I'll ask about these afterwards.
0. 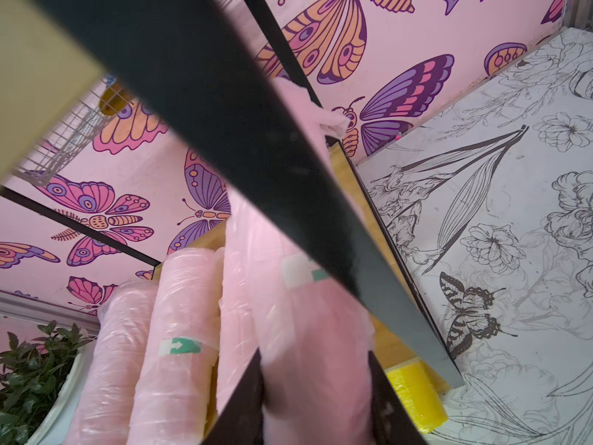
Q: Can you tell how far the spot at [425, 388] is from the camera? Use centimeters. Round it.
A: 23
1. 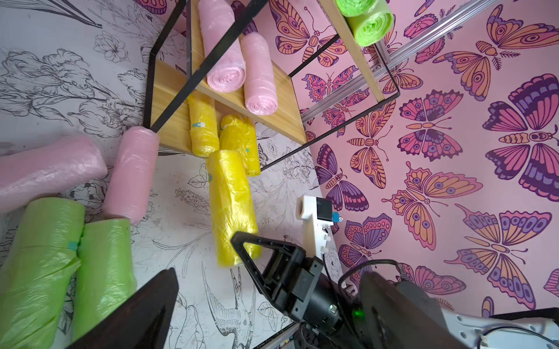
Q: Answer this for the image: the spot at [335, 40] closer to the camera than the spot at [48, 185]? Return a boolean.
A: False
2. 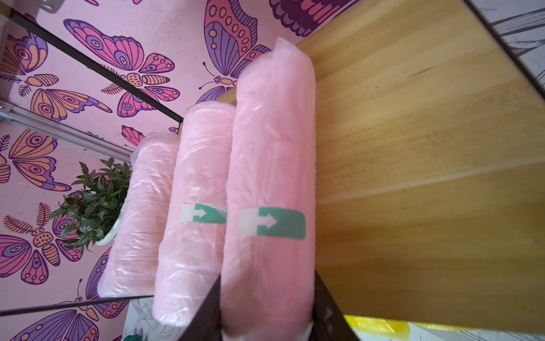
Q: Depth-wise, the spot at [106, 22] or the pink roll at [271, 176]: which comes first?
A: pink roll at [271, 176]
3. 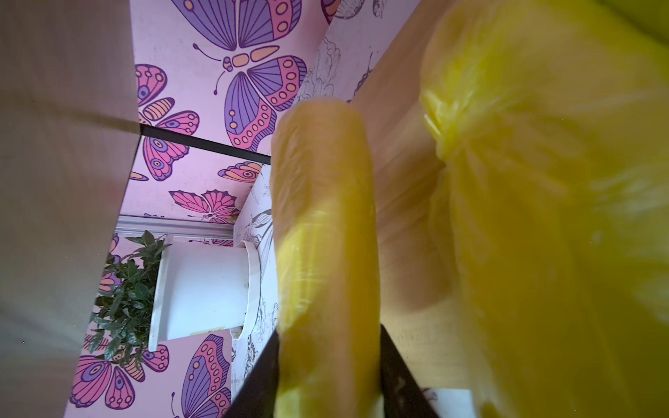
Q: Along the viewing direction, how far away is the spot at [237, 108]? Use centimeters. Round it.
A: 40
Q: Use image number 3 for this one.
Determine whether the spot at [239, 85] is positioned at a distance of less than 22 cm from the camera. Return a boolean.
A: False
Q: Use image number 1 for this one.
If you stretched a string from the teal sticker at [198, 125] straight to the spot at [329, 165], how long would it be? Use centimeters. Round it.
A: 65
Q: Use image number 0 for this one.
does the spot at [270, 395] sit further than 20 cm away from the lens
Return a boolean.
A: False
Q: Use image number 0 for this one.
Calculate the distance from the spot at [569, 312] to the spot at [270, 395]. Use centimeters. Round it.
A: 31
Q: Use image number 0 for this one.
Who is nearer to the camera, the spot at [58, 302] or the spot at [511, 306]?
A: spot at [511, 306]
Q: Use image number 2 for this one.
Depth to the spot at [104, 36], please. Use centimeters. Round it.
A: 35
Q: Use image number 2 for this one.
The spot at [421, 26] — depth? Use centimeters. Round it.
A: 12
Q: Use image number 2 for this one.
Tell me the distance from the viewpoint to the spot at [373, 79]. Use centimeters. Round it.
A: 12
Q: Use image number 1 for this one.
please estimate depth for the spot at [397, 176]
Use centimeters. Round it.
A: 71
